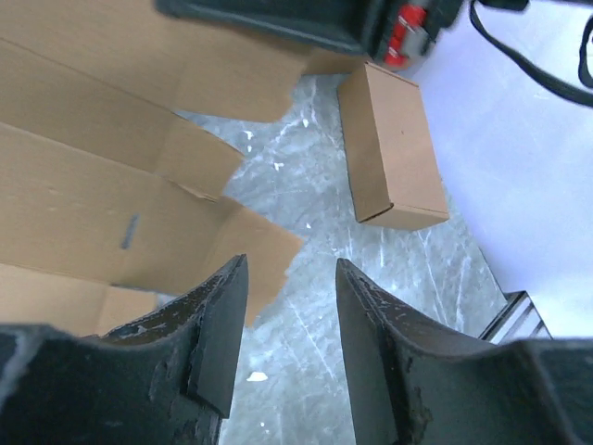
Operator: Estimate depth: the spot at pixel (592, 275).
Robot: 18 inches
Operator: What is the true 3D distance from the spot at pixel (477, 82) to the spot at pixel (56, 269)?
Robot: 21 inches
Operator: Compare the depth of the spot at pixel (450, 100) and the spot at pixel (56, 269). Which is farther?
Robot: the spot at pixel (450, 100)
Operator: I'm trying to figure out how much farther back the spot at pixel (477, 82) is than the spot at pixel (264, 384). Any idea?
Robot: 8 inches
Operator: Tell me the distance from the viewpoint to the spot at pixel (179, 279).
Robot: 10 inches
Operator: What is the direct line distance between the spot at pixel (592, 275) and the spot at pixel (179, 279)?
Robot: 20 inches
